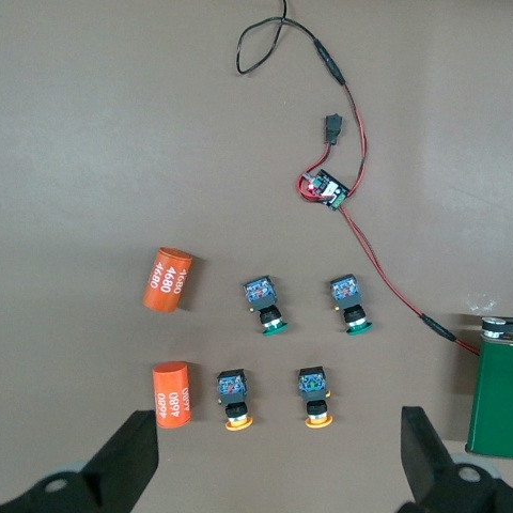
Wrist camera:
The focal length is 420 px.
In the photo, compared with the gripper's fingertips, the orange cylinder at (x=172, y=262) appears higher.
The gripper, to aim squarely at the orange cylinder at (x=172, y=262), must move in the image up.
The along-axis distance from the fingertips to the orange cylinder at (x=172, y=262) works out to 15.1 inches.
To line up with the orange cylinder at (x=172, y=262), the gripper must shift left.
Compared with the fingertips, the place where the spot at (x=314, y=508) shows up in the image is lower.
